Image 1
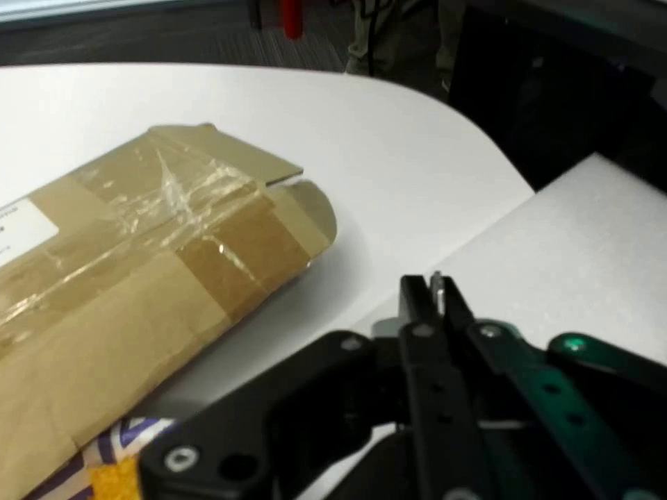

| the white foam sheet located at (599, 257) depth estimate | 297 mm |
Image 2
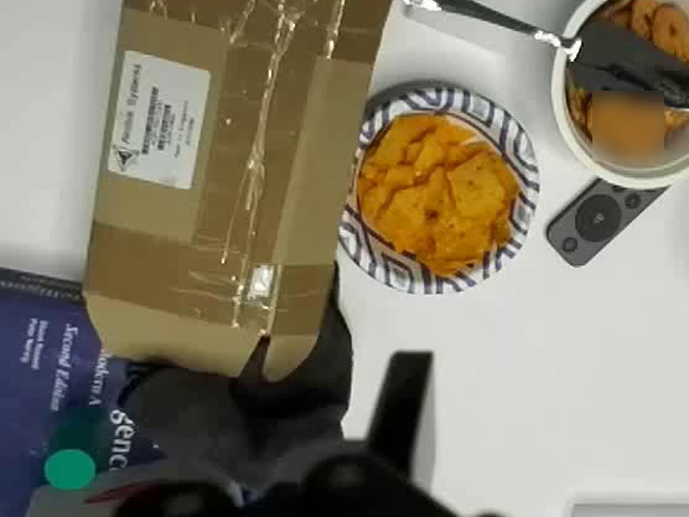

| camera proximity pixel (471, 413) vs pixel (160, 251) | pixel (160, 251) |
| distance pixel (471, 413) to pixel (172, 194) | 302 mm |
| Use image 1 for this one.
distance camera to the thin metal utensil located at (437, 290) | 152 mm |
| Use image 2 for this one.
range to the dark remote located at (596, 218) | 679 mm |
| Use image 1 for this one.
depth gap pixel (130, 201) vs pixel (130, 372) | 59 mm |
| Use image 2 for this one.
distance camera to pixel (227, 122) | 581 mm |
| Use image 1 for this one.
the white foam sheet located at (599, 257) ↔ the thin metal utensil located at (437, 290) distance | 191 mm |
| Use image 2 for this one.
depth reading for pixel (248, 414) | 661 mm |
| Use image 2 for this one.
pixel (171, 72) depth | 576 mm |
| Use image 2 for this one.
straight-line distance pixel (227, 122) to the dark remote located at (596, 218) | 285 mm |
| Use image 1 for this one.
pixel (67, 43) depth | 2204 mm |
